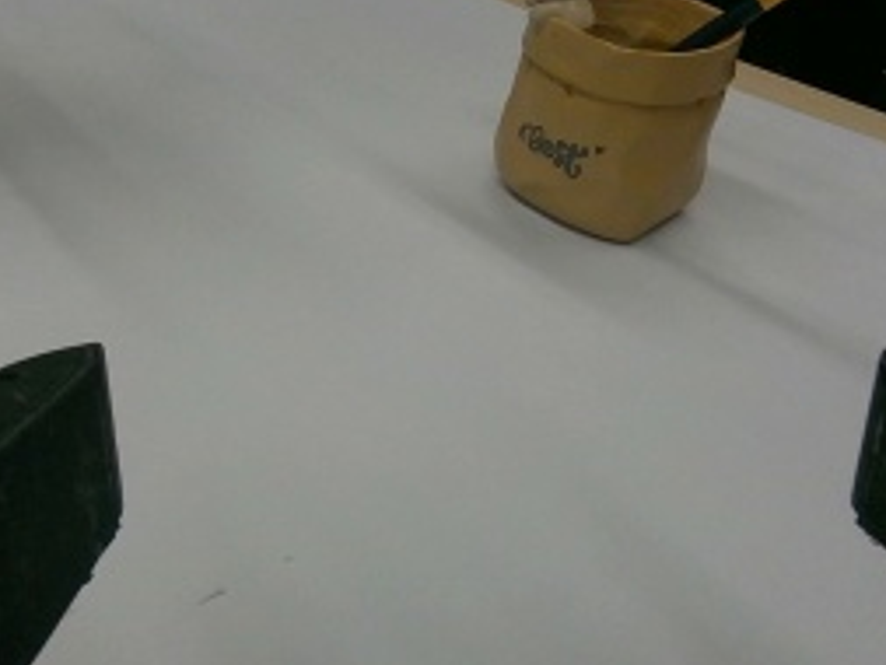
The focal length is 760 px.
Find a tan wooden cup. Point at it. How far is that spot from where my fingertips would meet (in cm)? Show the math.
Where the fingertips would meet: at (478, 368), depth ~ 11.2 cm
Tan wooden cup: at (614, 99), depth ~ 26.3 cm
Forward = object depth - fingertip depth = 26.3 - 11.2 = 15.1 cm
Right of the fingertips ~ 5.9 cm
Down from the fingertips ~ -8.4 cm
Distance = sqrt(forward**2 + right**2 + down**2) = sqrt(15.1**2 + 5.9**2 + (-8.4)**2) = 18.3 cm
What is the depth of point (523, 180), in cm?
30.8
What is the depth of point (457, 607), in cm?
17.7
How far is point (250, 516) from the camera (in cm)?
19.4
